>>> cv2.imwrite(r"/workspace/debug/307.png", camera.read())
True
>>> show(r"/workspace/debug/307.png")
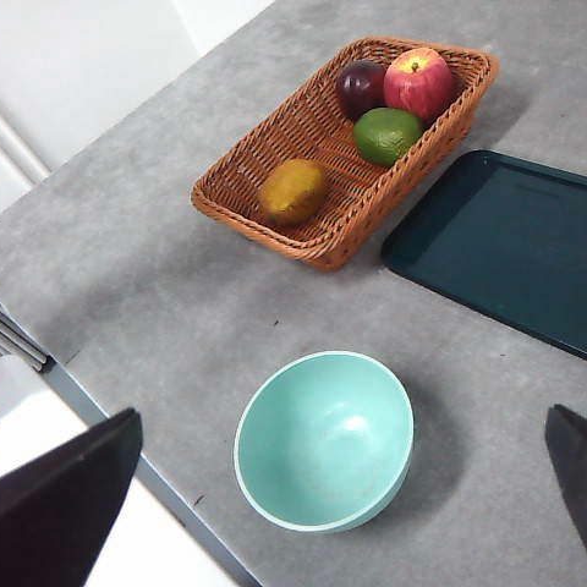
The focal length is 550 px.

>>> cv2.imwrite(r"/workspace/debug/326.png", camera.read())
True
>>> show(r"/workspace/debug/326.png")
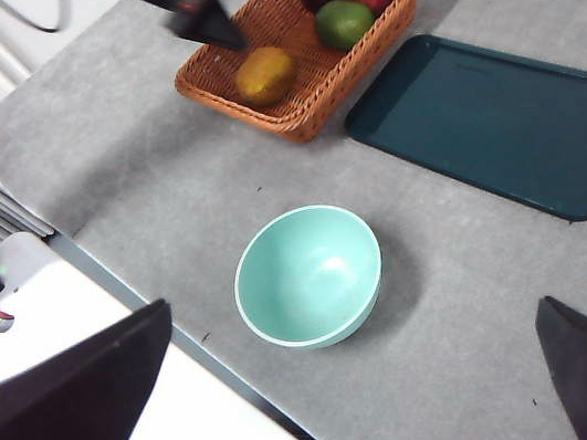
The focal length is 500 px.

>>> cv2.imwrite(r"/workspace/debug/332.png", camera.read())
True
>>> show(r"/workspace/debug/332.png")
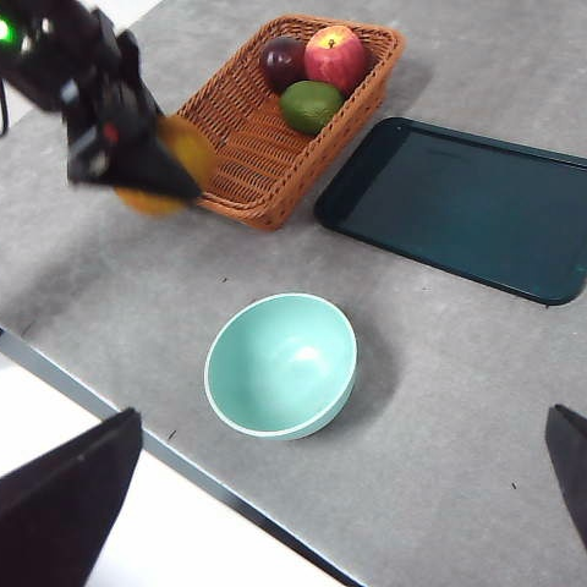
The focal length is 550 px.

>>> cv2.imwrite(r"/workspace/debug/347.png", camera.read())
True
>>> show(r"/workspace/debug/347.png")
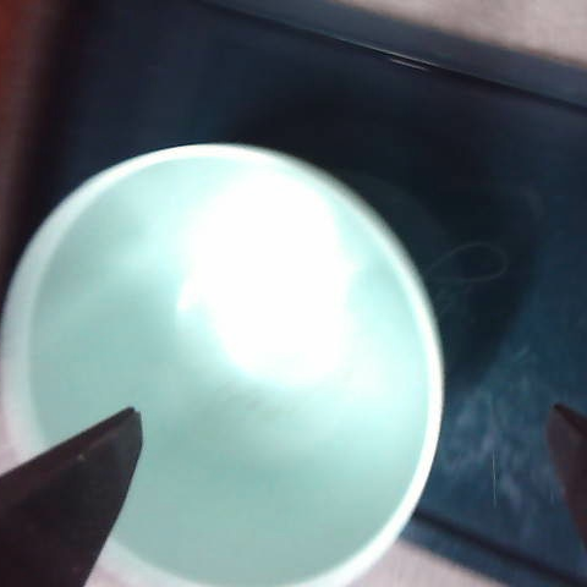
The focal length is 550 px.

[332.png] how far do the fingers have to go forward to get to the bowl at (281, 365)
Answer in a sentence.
Along where the gripper points, the separation between its tips and the bowl at (281, 365) is 31.0 centimeters.
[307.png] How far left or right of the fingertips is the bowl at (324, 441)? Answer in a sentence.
The left/right gap between the gripper fingers and the bowl at (324, 441) measures 1.4 centimeters left.
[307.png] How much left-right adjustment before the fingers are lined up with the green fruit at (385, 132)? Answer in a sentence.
The left/right displacement of the green fruit at (385, 132) relative to the tool tip is 4.0 centimeters right.
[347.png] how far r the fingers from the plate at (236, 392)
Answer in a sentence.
The straight-line distance between the gripper tips and the plate at (236, 392) is 9.1 centimeters.
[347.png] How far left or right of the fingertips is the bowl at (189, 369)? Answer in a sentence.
The TCP must translate sideways to align with the bowl at (189, 369), by 5.8 centimeters left.
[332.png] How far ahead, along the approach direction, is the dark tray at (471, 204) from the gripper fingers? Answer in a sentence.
Projected onto the approach axis, the distance from the fingertips to the dark tray at (471, 204) comes to 41.7 centimeters.
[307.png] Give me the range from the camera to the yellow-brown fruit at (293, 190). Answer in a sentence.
The z-distance from the camera to the yellow-brown fruit at (293, 190) is 51.5 centimeters.
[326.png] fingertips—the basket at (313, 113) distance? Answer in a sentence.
Measured from the fingertips, the basket at (313, 113) is 38.1 centimeters away.
